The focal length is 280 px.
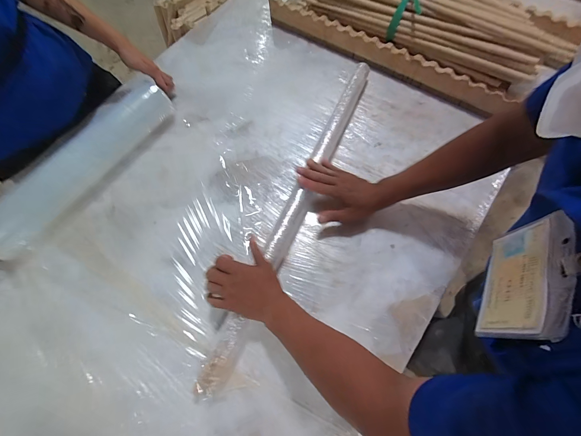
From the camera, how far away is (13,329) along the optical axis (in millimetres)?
550

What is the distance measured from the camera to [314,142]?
27.40 inches

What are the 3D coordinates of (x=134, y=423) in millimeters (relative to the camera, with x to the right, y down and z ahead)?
(-279, 368, 493)

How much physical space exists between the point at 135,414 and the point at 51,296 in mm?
297

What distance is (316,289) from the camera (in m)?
0.56

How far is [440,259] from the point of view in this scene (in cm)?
57.9

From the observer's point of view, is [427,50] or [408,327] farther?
[427,50]

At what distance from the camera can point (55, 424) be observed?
0.48 m

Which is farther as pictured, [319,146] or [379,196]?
[319,146]

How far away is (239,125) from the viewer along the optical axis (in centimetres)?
71.3

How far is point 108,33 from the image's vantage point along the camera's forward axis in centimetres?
63.0

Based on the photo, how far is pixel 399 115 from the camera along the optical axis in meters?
0.72

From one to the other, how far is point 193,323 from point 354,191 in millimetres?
421

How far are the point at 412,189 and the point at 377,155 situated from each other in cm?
17.9

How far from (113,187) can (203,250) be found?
287mm

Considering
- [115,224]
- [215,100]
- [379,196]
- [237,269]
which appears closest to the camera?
[237,269]

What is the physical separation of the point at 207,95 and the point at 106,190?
0.35 metres

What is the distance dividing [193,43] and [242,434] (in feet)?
3.29

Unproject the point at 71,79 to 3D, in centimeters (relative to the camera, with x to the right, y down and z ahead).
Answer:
(-53.3, -33.6, 66.8)

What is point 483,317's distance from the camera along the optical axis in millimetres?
237

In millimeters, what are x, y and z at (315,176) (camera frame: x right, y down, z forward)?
(53, -88, 587)

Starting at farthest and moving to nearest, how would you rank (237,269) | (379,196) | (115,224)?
(115,224) → (379,196) → (237,269)

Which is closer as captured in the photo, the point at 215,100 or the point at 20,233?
the point at 20,233
